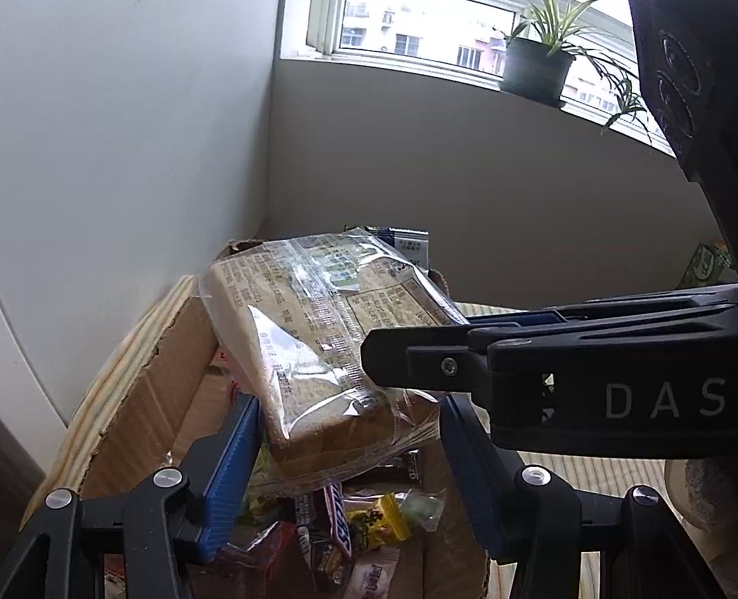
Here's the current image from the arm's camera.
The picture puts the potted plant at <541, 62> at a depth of 58.2cm.
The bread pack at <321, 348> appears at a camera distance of 12.6cm.
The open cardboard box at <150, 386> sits 18.0cm from the camera.
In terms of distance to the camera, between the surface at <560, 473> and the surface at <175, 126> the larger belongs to the surface at <175, 126>.
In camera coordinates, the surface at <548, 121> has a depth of 64.3cm.
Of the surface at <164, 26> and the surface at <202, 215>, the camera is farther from the surface at <202, 215>.
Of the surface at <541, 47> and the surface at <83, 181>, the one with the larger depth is the surface at <541, 47>.
